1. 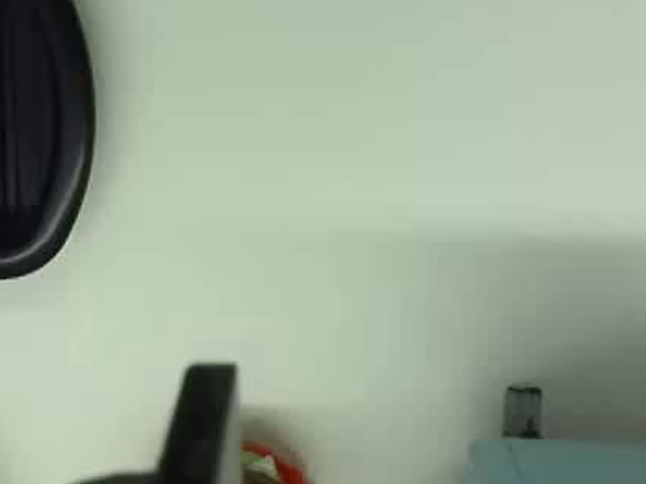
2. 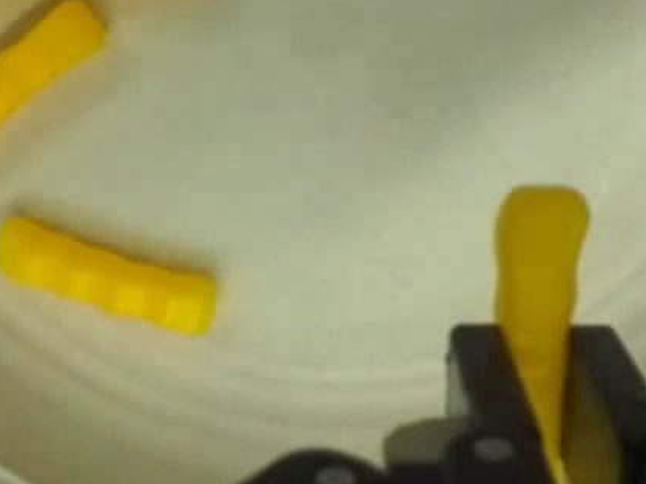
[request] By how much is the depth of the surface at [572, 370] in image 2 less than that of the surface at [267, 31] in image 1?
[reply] 13.5 inches
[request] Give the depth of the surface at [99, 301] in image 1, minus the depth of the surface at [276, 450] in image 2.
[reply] 9.9 inches
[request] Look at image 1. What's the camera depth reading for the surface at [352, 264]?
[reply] approximately 21.0 inches
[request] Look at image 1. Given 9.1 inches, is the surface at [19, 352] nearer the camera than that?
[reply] no
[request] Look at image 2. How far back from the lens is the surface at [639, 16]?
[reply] approximately 9.2 inches
